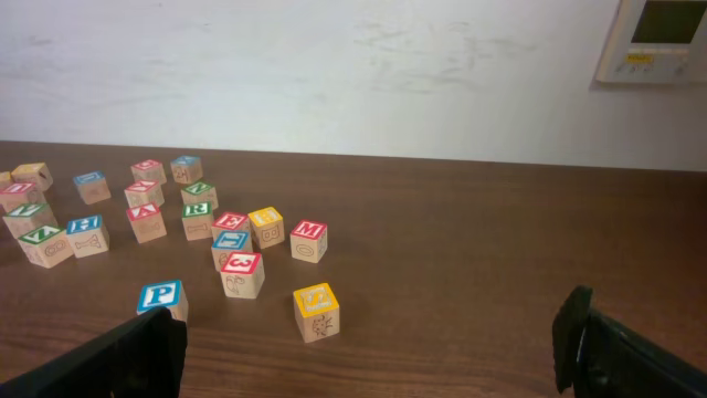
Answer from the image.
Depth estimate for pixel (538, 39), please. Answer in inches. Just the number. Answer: 20.7
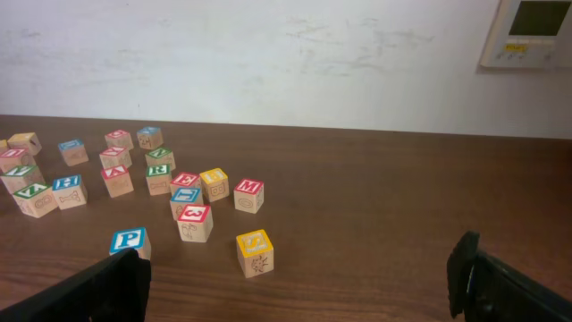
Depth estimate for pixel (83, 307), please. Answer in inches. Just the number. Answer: 2.6
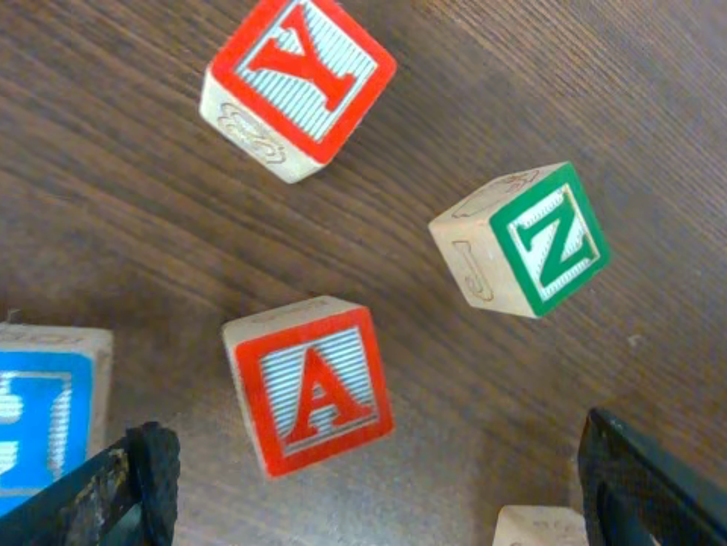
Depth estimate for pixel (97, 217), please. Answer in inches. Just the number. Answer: 4.7
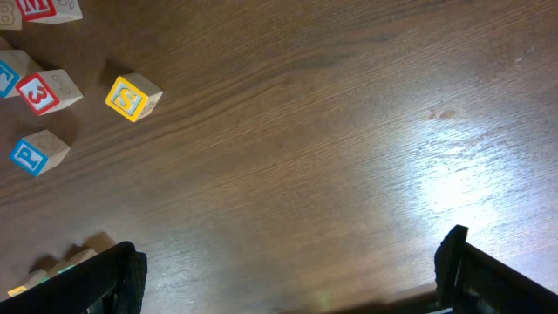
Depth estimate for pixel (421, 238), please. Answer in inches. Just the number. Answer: 12.7
